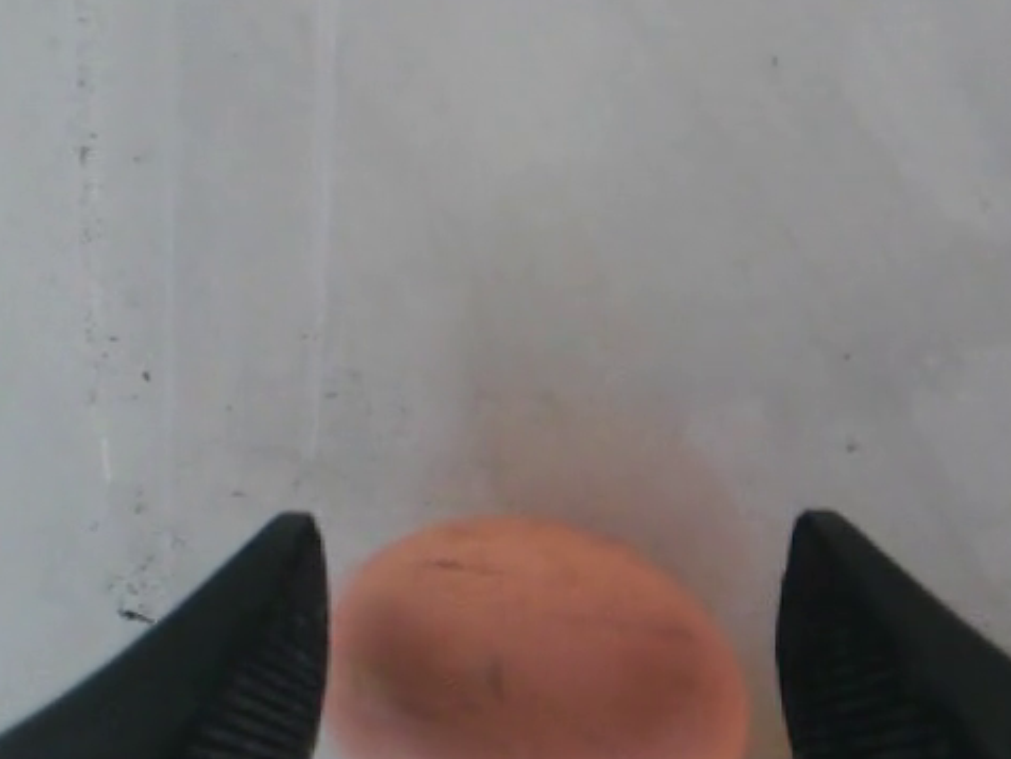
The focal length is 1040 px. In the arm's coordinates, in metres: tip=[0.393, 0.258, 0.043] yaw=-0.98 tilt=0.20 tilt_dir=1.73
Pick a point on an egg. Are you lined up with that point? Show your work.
Egg: pixel (532, 683)
Where the gripper would land: (570, 538)
Offset right in the image ≈ -0.001 m
Offset up in the image ≈ -0.012 m
Image right, in the arm's axes = (cos(yaw), sin(yaw)) = (cos(-0.98), sin(-0.98)) = (0.557, -0.830)
Image up, in the arm's axes = (-sin(yaw), cos(yaw)) = (0.830, 0.557)
Move = offset right · image right + offset up · image up = -0.001 · (0.557, -0.830) + (-0.012) · (0.830, 0.557) = (-0.011, -0.006) m
New position = tip + move = (0.393, 0.258) + (-0.011, -0.006) = (0.382, 0.252) m
Length of the move = √((-0.011)² + (-0.006)²) = 0.013 m
Lined up (within 0.02 m)? 0.013 < 0.02, so yes
